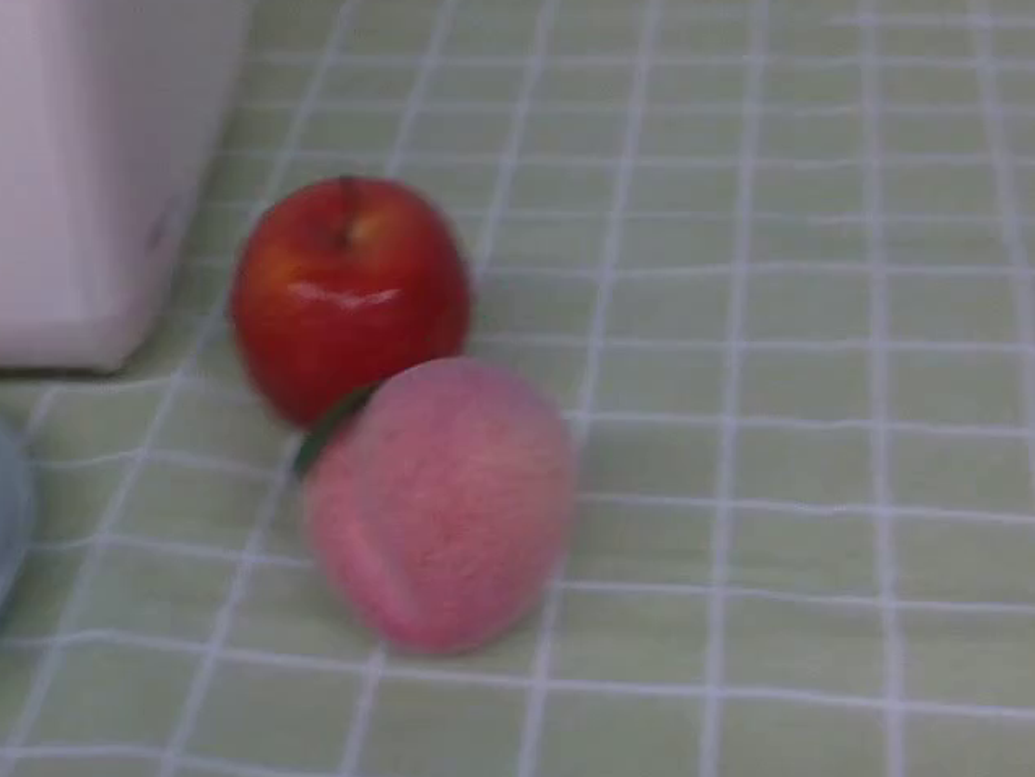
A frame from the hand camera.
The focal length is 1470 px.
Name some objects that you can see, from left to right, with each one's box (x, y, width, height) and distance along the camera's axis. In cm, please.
- red apple: [229, 176, 242, 252], 45.5 cm
- pink peach: [304, 358, 273, 297], 39.2 cm

